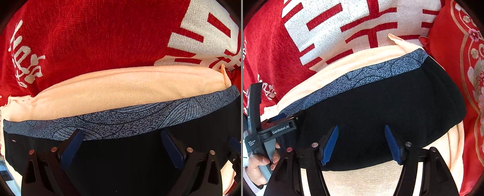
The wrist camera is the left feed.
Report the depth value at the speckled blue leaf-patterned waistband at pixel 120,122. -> It's roughly 12.5cm from the lens.
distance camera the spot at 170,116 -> The camera is 12.3cm from the spot at 170,116.
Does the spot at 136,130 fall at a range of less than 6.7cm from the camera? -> No.
